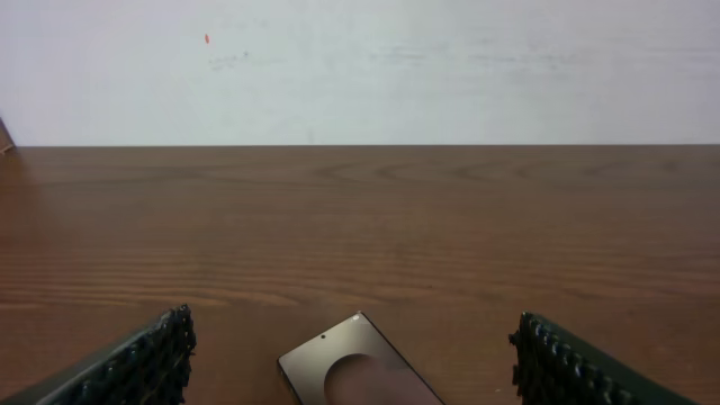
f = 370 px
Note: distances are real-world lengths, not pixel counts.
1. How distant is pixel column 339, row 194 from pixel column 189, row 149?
0.286 m.
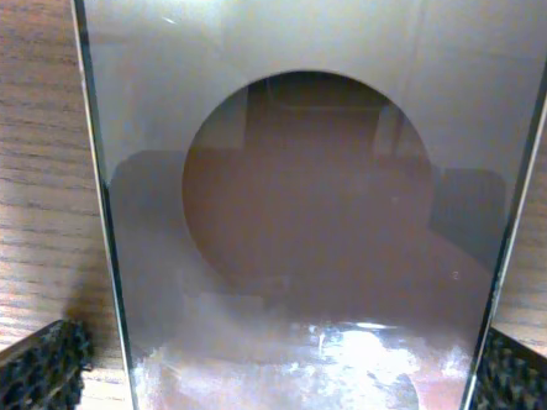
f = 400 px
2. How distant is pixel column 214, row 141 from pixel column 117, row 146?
0.018 m.
